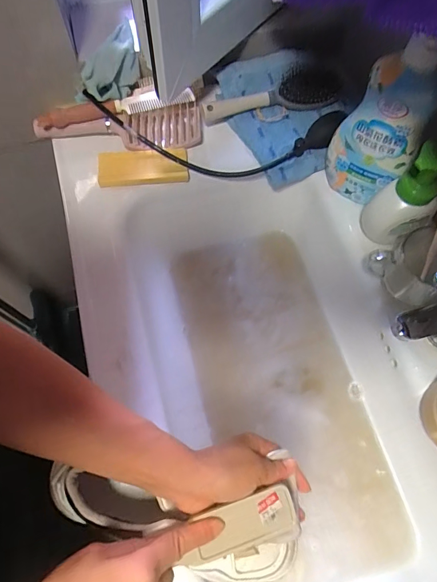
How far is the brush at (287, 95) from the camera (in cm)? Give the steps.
Opposite edges: (201, 104), (339, 84)
Actual span across the view ≈ 23.0 cm
Span in the image = √((339 − 201)² + (104 − 84)²) = 139 px
Focal length ≈ 380 px
Distance from the camera = focal length × actual span ÷ span in the image = 380 × 23.0 ÷ 139 = 62.9 cm
